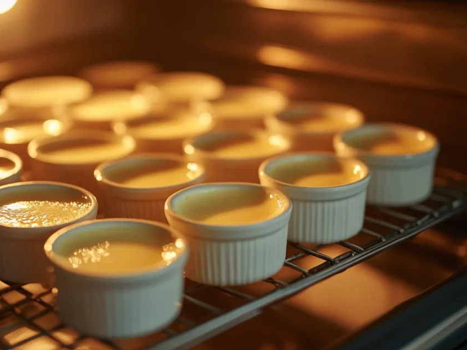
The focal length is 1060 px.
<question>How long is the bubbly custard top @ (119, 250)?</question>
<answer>86 mm</answer>
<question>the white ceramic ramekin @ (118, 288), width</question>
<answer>80 mm</answer>
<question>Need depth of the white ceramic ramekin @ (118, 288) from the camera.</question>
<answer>646 mm</answer>
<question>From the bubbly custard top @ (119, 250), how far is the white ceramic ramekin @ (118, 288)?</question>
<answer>62 mm</answer>
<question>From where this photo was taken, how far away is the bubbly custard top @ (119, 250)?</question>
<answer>704 mm</answer>
